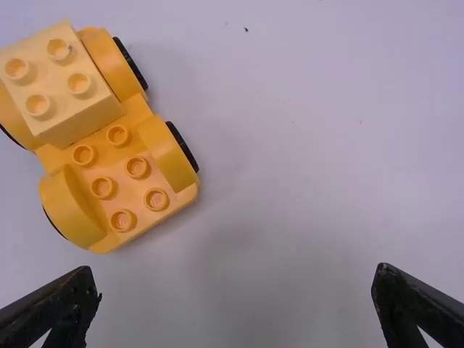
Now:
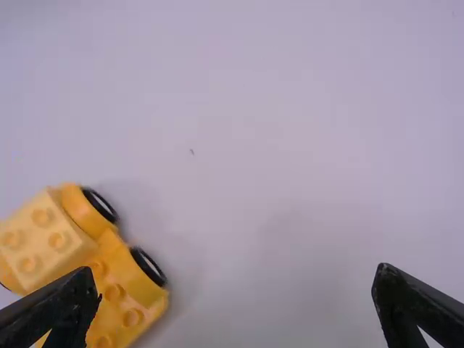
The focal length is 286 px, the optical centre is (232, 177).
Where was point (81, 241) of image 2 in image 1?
[109, 93]
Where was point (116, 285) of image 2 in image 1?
[143, 159]
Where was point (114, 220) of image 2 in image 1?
[144, 86]
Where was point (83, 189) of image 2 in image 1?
[112, 36]
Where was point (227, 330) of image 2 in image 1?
[254, 237]
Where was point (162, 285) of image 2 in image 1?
[196, 169]
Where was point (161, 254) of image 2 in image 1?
[192, 141]
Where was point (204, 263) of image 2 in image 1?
[240, 161]
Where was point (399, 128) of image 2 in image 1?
out of view
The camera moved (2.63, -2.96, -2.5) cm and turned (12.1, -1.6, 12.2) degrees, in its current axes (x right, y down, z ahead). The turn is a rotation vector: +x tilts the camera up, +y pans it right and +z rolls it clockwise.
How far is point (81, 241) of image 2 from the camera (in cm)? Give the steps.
Match in image 1: (109, 93)
Lens distortion: small
Corrected for the turn = (109, 93) rotated by (-12.1, 1.6, -12.2) degrees = (114, 181)
Parallax in y = 181 − 241 = -60 px
Pixels from centre = 181 − 177 = 4 px
Depth = (focal length × move down − pixels from centre × move ahead) ÷ parallax = (286 × (-2.96) − 4 × (-2.5)) ÷ (-60) = (-846.56 − (-10)) ÷ (-60) = -836.56 ÷ (-60) = 13.9 cm
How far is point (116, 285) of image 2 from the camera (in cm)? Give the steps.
Match in image 1: (143, 159)
Lens distortion: small
Corrected for the turn = (143, 159) rotated by (-12.1, 1.6, -12.2) degrees = (155, 238)
Parallax in y = 238 − 285 = -47 px
Pixels from centre = 238 − 177 = 61 px
Depth = (focal length × move down − pixels from centre × move ahead) ÷ parallax = (286 × (-2.96) − 61 × (-2.5)) ÷ (-47) = (-846.56 − (-152.5)) ÷ (-47) = -694.06 ÷ (-47) = 14.8 cm
